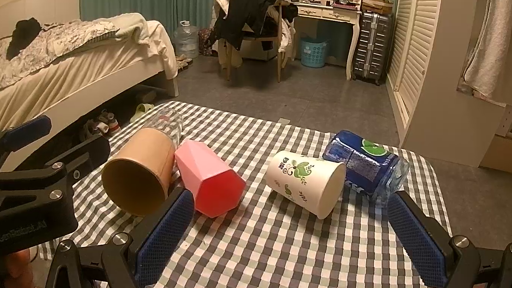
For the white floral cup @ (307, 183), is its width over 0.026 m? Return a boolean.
true

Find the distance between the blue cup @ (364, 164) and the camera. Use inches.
11.0

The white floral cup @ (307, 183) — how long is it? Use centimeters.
9.5

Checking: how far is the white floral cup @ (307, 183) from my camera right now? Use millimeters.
246

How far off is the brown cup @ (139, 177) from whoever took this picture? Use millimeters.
262

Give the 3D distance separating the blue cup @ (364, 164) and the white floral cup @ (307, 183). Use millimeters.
82

